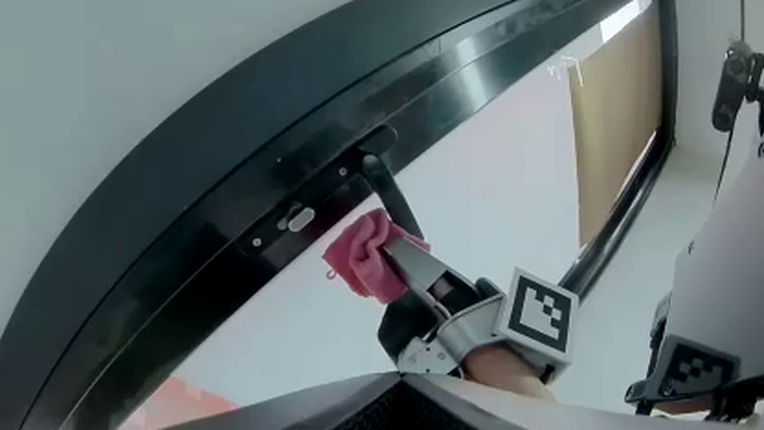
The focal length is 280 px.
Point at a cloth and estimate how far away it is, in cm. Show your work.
Position in the image: (362, 254)
Endpoints: (350, 289), (400, 228)
Apparent size = √((400 - 350)² + (289 - 228)²) = 79 px
True size ≈ 8.5 cm
Depth = focal length × true size / apparent size = 280 × 8.5 / 79 = 30.1 cm
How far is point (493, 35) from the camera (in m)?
0.298
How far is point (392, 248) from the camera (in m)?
0.284
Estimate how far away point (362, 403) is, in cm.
7.4
